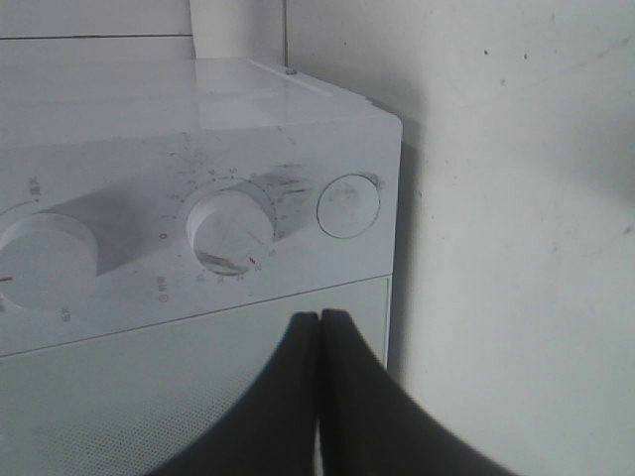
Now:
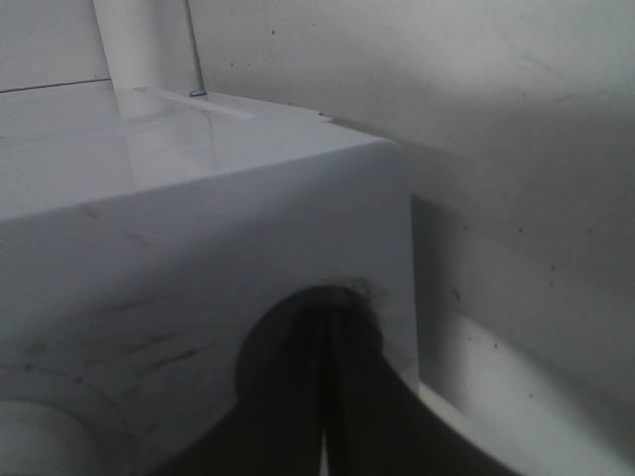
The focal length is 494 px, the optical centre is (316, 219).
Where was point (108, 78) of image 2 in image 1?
[190, 35]
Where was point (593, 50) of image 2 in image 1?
[472, 90]
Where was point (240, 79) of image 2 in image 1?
[317, 66]
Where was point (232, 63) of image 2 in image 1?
[313, 54]
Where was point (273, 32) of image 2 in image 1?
[344, 43]
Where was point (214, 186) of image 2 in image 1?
[321, 125]
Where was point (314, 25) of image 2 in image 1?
[369, 47]
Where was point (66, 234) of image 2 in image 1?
[270, 135]
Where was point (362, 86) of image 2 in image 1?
[390, 86]
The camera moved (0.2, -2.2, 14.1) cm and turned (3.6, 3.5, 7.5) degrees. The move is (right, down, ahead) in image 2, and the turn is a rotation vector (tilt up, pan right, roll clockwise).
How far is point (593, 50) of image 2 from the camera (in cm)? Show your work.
In image 1: (472, 90)
Lens distortion: small
Without the rotation = (472, 90) rotated by (-3.6, -3.5, -7.5) degrees = (422, 108)
Parallax in x = 422 - 593 = -171 px
Pixels from centre = 422 - 316 = 106 px
Depth = (focal length * move right - pixels from centre * move ahead) / parallax = (494 * 0.2 - 106 * 14.1) / (-171) = (98.8 - 1494.6) / (-171) = -1395.8 / (-171) = 8.2 cm
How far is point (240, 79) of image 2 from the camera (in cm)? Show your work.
In image 1: (317, 66)
Lens distortion: small
Without the rotation = (317, 66) rotated by (-3.6, -3.5, -7.5) degrees = (269, 102)
Parallax in x = 269 - 240 = 29 px
Pixels from centre = 269 - 316 = -47 px
Depth = (focal length * move right - pixels from centre * move ahead) / parallax = (494 * 0.2 - (-47) * 14.1) / 29 = (98.8 - (-662.7)) / 29 = 761.5 / 29 = 26.3 cm
